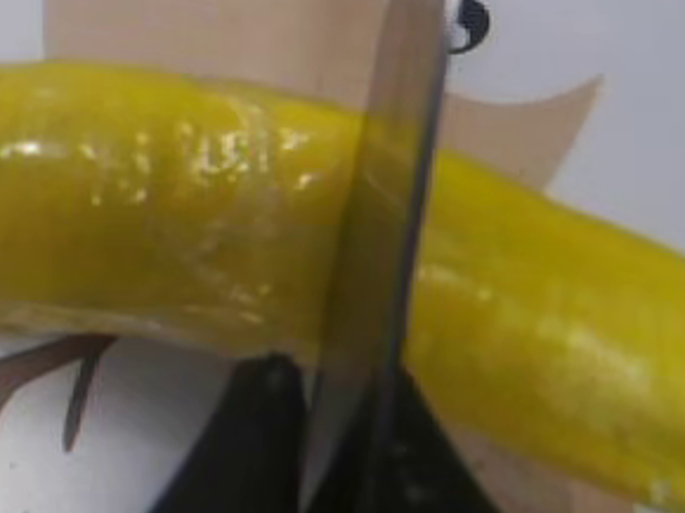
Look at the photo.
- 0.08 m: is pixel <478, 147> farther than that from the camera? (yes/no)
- Yes.
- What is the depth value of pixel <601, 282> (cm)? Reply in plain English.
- Pixel <601, 282> appears at a camera distance of 14.5 cm.
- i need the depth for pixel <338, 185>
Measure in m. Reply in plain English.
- Looking through the camera, pixel <338, 185> is about 0.138 m away.
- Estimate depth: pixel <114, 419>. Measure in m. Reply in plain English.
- Pixel <114, 419> is at a depth of 0.160 m.
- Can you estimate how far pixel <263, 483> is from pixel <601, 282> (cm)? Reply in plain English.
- The Euclidean distance from pixel <601, 282> to pixel <263, 483> measures 6.4 cm.
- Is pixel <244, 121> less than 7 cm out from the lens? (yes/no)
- No.
